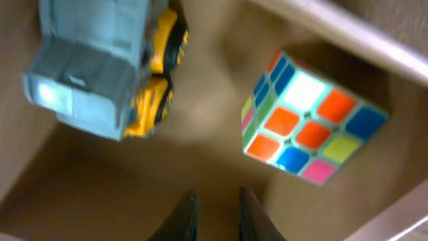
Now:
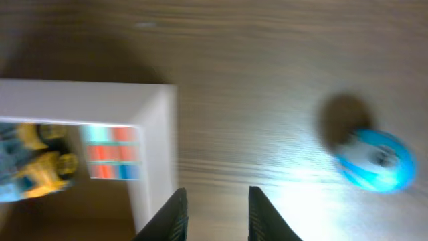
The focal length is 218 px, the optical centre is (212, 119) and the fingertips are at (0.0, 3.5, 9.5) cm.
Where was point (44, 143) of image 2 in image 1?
[164, 65]
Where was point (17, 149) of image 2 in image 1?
[147, 62]
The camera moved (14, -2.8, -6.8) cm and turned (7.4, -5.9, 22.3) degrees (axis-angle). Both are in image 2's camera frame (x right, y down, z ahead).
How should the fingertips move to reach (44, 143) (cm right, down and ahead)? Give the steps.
Same point in image 1: (164, 65)
Lens distortion: small
Corrected for the turn = (164, 65) rotated by (-7.4, 5.9, -22.3) degrees = (176, 111)
Shift in x = 176 − 44 = 132 px
Pixels from centre = 176 − 212 = -36 px
Depth = (focal length × move right − pixels from centre × move ahead) / shift = (218 × 14 − (-36) × (-6.8)) / 132 = (3052 − 244.8) / 132 = 2807.2 / 132 = 21.3 cm
Right of the camera ≈ -16.6 cm
Down from the camera ≈ 2.4 cm
From the fingertips = (right, down, depth) − fingertips = (-16.6, 2.4, 21.3) − (0.0, 3.5, 9.5) = (-16.6, -1.1, 11.8) cm
Between the fingers? no
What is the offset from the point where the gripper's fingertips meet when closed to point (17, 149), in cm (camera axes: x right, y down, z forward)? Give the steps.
Same point in image 1: (147, 62)
Lens distortion: small
Corrected for the turn = (147, 62) rotated by (-7.4, 5.9, -22.3) degrees = (161, 115)
Shift in x = 161 − 17 = 144 px
Pixels from centre = 161 − 212 = -51 px
Depth = (focal length × move right − pixels from centre × move ahead) / shift = (218 × 14 − (-51) × (-6.8)) / 144 = (3052 − 346.8) / 144 = 2705.2 / 144 = 18.8 cm
Right of the camera ≈ -17.1 cm
Down from the camera ≈ 2.6 cm
From the fingertips = (right, down, depth) − fingertips = (-17.1, 2.6, 18.8) − (0.0, 3.5, 9.5) = (-17.1, -0.9, 9.3) cm
Between the fingers? no
